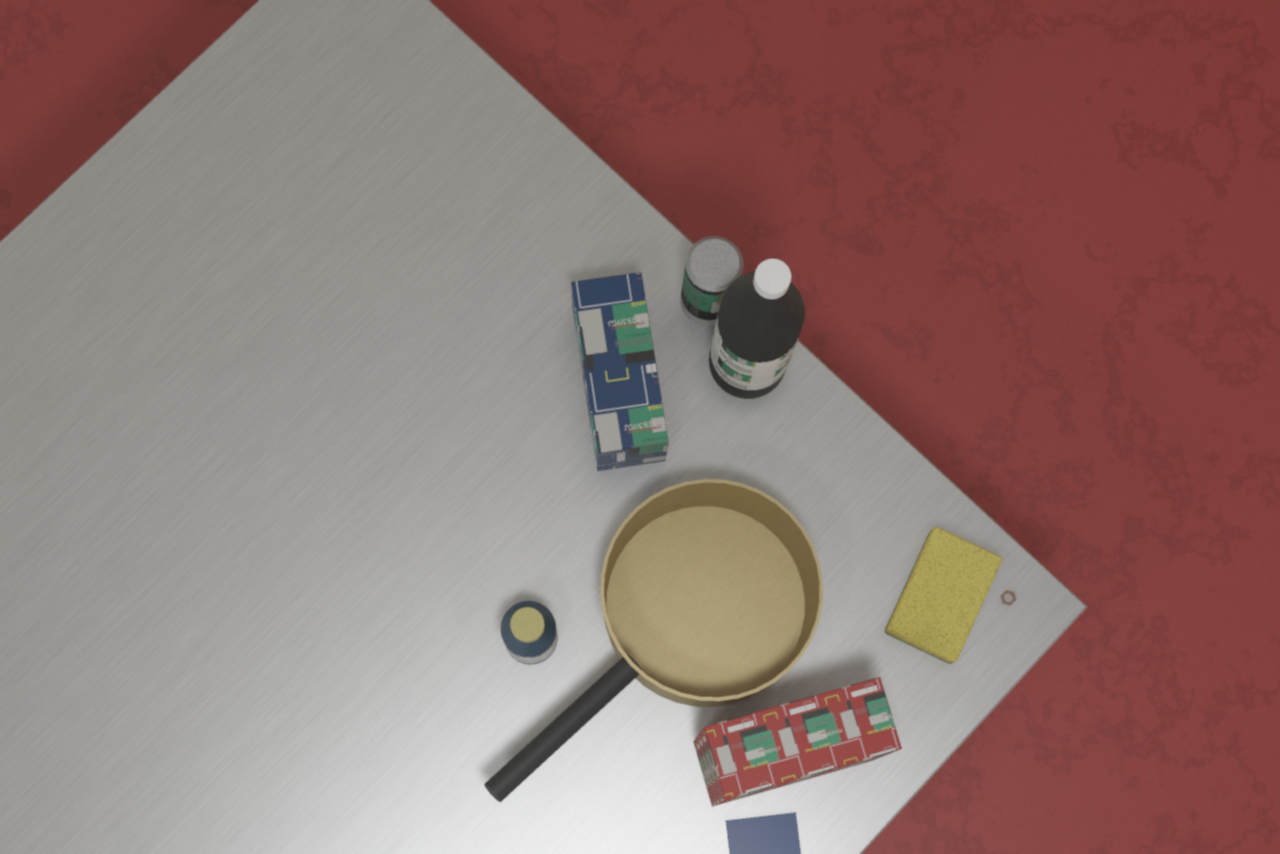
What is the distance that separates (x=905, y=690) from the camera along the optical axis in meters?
2.009

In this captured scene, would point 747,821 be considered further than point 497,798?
Yes

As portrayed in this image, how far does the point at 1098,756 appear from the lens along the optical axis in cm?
275.5

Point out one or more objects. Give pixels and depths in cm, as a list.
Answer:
- bottle (756, 331): 185.7 cm
- can (708, 277): 194.8 cm

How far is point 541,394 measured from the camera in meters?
2.060

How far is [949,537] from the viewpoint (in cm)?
201.2

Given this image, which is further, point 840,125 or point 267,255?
point 840,125

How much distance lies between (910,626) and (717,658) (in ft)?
0.601

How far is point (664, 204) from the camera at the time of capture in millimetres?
2895

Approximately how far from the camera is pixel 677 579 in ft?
6.634

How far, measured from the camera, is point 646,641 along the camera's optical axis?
6.592 feet

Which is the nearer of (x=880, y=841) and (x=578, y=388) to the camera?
(x=578, y=388)

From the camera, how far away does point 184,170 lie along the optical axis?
209.9 centimetres

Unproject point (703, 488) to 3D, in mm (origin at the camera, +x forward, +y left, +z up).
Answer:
(1955, -58, -56)

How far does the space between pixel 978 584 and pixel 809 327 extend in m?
0.910

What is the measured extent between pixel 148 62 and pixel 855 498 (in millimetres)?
1366

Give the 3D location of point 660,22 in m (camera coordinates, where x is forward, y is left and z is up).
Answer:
(2.949, -0.028, 0.560)

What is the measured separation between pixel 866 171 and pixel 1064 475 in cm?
49.2
